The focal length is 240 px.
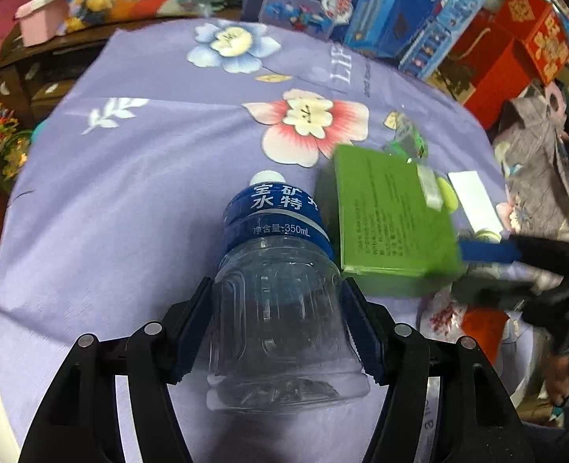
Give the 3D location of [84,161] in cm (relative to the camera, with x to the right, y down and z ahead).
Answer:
(-17.6, -6.0, 15.2)

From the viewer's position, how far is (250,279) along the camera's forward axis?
9.4 centimetres

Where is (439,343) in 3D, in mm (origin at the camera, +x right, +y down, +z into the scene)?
(59, 43, 71)

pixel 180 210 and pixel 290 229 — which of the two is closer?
pixel 290 229

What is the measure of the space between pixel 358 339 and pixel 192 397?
0.361 ft

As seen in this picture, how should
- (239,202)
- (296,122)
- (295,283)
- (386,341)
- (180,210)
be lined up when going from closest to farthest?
(386,341), (295,283), (239,202), (180,210), (296,122)

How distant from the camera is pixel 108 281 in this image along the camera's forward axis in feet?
0.428

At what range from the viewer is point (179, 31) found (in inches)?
9.87

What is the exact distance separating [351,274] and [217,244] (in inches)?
3.78

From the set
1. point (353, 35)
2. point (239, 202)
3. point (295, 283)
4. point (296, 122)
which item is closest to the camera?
point (295, 283)

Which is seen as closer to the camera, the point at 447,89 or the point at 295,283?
the point at 295,283

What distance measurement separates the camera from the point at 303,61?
308 mm

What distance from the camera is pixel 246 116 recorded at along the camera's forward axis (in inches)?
8.39

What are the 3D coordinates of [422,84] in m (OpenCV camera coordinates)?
(0.301, -0.311, 0.386)

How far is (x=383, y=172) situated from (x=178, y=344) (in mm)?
160

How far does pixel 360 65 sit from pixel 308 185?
0.946 feet

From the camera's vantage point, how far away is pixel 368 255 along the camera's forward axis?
5.03 inches

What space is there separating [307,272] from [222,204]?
0.363ft

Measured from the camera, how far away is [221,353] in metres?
0.082

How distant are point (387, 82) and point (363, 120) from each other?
17.8 cm

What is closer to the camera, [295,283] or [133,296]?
[295,283]

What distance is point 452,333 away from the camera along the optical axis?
0.524 feet

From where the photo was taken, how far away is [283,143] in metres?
0.234
